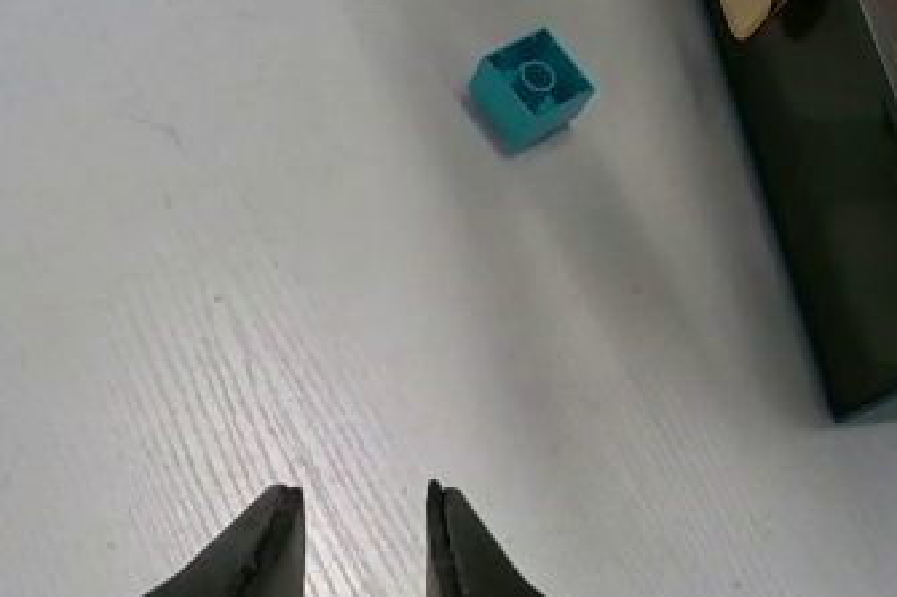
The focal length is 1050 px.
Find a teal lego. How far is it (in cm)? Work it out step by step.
Pixel: (528, 87)
Opposite edges: (487, 119), (571, 58)
Apparent size = √((571 - 487)² + (119 - 58)²) = 104 px
Real size ≈ 3.9 cm
Distance = focal length · real size / apparent size = 1050 · 3.9 / 104 = 39.4 cm
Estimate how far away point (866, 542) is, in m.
0.37
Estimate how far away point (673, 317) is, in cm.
38.6
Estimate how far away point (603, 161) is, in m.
0.40
